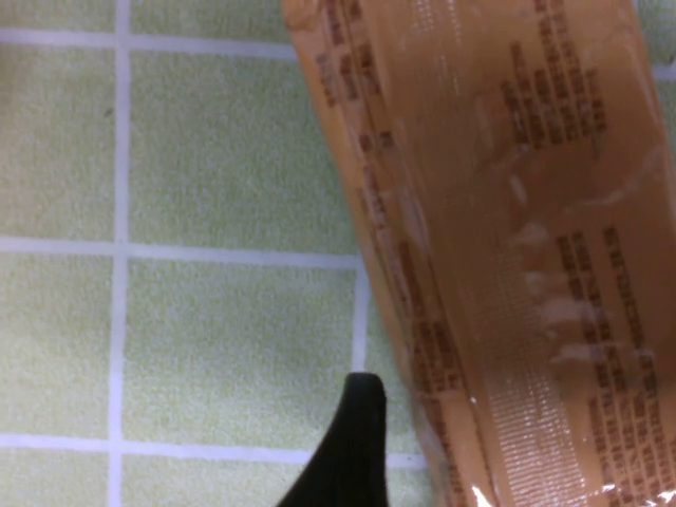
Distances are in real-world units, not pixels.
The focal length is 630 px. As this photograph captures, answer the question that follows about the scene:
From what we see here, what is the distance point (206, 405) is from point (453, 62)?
0.08 m

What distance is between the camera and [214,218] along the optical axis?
4.91 inches

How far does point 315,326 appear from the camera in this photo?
128mm

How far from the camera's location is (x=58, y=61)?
0.397ft

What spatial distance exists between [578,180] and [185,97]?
74 millimetres

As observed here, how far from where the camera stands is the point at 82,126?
122mm

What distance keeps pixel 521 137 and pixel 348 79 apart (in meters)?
0.03

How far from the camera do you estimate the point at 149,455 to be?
0.425ft

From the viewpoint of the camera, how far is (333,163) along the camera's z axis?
0.406 feet

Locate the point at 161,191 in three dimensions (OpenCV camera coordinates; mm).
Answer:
(-35, -13, 124)

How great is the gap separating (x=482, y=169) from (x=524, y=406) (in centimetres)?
4.3

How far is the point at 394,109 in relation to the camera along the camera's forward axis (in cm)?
11.1

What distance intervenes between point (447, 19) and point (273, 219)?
0.05 metres

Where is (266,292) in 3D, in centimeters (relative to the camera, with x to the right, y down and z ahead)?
(-1.5, 0.7, 12.7)

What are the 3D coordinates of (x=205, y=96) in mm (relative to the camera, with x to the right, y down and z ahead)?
(-26, -31, 122)

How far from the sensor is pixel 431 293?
11.4 centimetres

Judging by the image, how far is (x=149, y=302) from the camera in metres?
0.13
